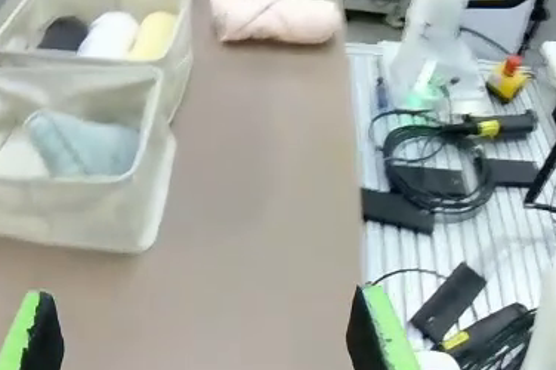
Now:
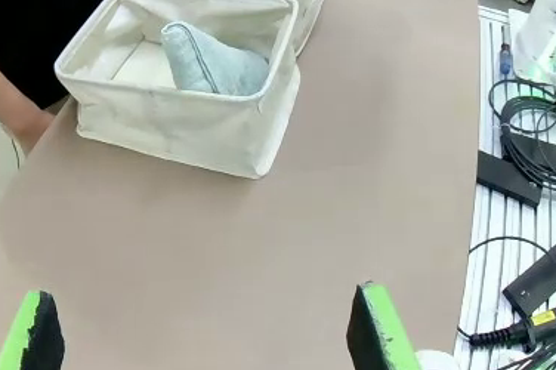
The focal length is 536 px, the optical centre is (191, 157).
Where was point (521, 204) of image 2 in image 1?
[415, 233]
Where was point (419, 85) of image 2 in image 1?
[294, 134]
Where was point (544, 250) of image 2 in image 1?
[446, 275]
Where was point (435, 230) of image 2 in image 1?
[328, 277]
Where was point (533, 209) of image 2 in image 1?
[428, 236]
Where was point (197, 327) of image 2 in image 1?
out of view
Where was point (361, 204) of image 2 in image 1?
[250, 264]
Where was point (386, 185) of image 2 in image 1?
[273, 241]
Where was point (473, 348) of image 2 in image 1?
out of view
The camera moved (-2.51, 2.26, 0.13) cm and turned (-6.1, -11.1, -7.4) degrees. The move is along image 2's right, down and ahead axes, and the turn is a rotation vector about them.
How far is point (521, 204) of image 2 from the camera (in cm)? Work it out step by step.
Match in image 1: (415, 233)
Lens distortion: too large to triangulate
Estimated depth ≈ 77.3 cm
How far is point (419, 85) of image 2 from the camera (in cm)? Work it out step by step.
Match in image 1: (294, 134)
Lens distortion: too large to triangulate
Estimated depth ≈ 76.0 cm
